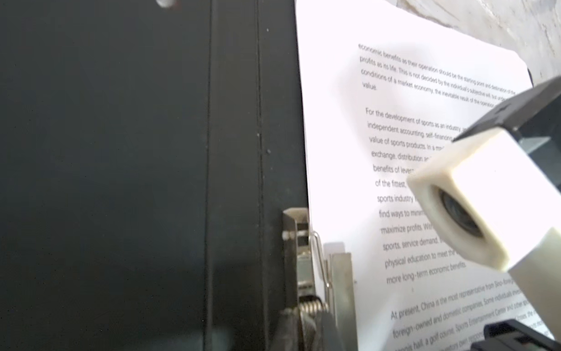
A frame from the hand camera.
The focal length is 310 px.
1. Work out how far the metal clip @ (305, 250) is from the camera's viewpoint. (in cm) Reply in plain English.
The estimated depth of the metal clip @ (305, 250) from the camera is 10.8 centimeters.
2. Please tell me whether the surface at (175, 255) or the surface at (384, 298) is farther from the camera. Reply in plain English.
Between the surface at (175, 255) and the surface at (384, 298), the more distant from the lens is the surface at (384, 298).
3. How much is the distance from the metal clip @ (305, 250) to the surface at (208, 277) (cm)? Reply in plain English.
Straight-line distance, the metal clip @ (305, 250) to the surface at (208, 277): 3.3 centimeters.
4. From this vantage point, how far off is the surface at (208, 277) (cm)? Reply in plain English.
In this image, the depth of the surface at (208, 277) is roughly 9.6 centimeters.
